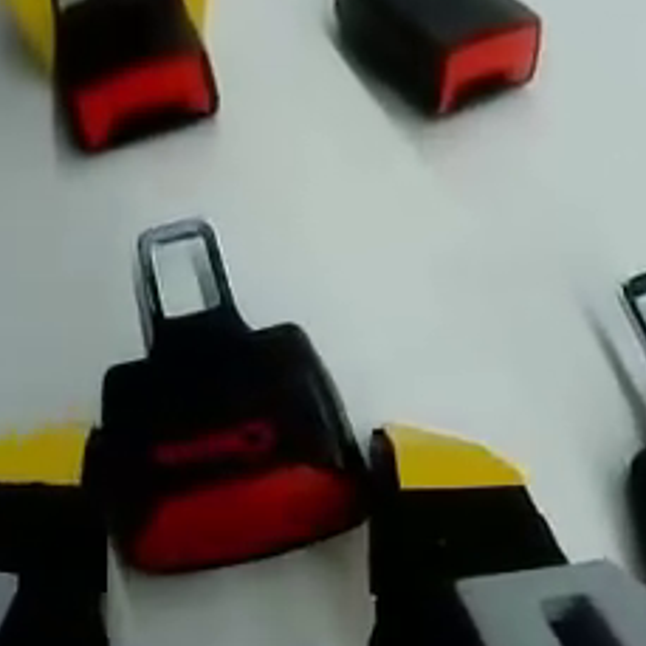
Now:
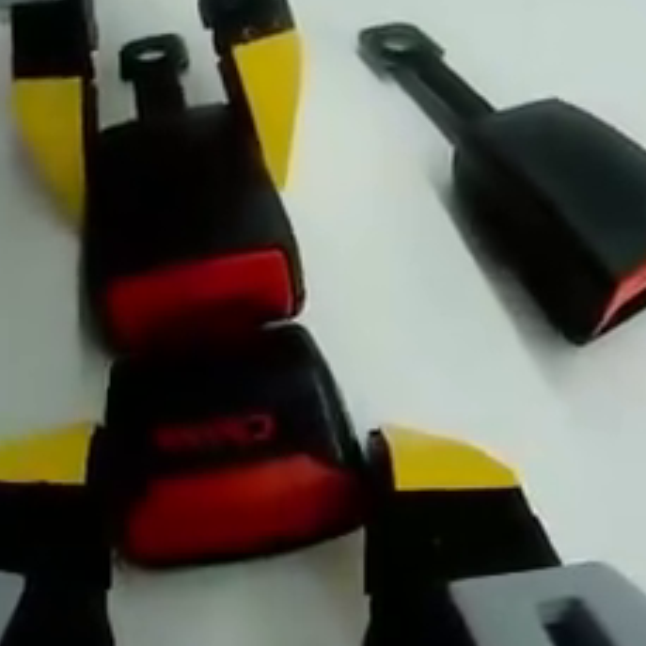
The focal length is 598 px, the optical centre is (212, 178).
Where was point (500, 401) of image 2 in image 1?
[373, 164]
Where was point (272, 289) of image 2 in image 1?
[184, 80]
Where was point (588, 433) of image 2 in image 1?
[450, 185]
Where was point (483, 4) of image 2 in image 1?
out of view
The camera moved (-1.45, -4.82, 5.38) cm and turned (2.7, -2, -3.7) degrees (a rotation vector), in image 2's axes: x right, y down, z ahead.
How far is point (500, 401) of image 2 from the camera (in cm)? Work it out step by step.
In image 1: (373, 164)
Lens distortion: too large to triangulate
Depth ≈ 12.9 cm
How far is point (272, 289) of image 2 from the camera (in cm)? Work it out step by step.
In image 1: (184, 80)
Lens distortion: small
With the camera's turn undone = (184, 80) rotated by (-2.7, 2, 3.7) degrees = (210, 108)
Disparity in y = 108 - 289 = -181 px
Pixels from centre = 108 - 178 = -70 px
Depth = (focal length · move down - pixels from centre · move ahead) / disparity = (598 · (-4.82) - (-70) · 5.38) / (-181) = (-2882.36 - (-376.6)) / (-181) = -2505.76 / (-181) = 13.8 cm
